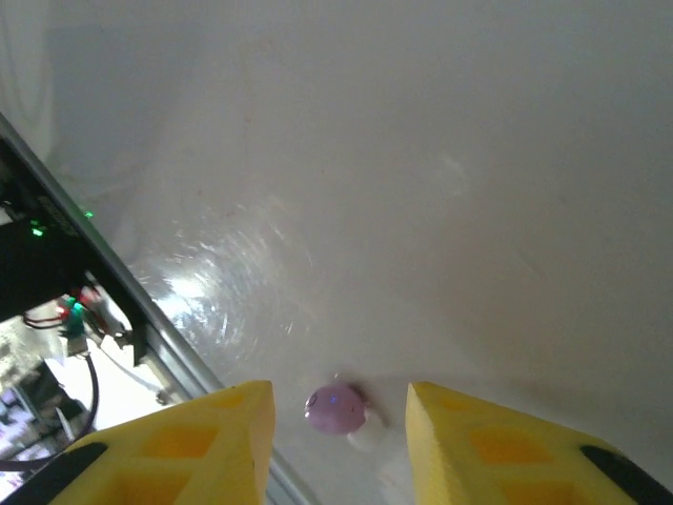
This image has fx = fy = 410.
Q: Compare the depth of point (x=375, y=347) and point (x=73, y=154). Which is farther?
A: Point (x=73, y=154)
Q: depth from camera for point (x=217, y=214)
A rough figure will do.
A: ~15 cm
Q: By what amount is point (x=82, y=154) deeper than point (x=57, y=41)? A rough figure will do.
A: ~4 cm
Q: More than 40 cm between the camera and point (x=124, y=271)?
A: Nope
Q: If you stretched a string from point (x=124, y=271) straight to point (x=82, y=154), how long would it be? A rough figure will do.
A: ~7 cm
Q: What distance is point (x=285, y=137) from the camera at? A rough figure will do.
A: ~11 cm
